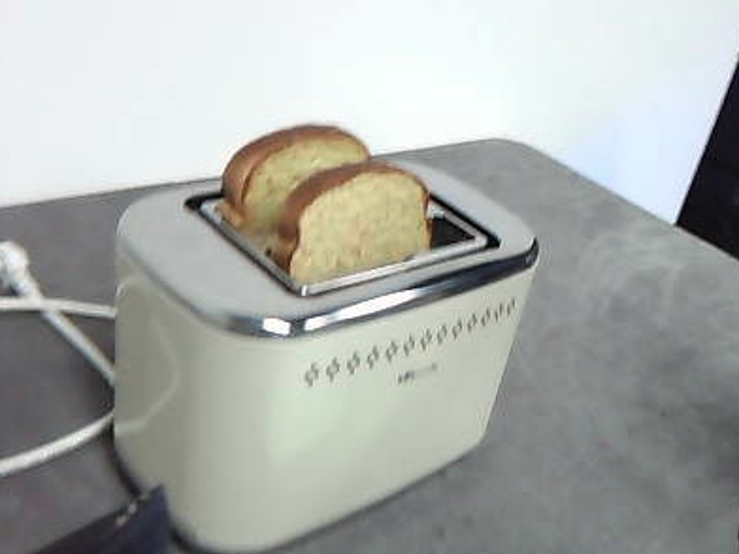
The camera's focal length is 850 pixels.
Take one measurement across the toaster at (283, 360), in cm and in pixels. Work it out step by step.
Actual size ≈ 24.9 cm
Opposite edges: (115, 378), (513, 337)
Size in pixels = sqrt((513 - 115)^2 + (378 - 337)^2) = 400 px
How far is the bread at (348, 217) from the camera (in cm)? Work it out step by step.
Actual size ≈ 6.0 cm
Opposite edges: (335, 169), (362, 269)
Size in pixels = sqrt((362 - 335)^2 + (269 - 169)^2) = 104 px
Distance = focal length * actual size / size in pixels = 850 * 6.0 / 104 = 49.0 cm
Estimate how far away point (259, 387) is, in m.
0.437
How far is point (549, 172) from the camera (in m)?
1.184
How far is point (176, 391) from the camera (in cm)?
46.2
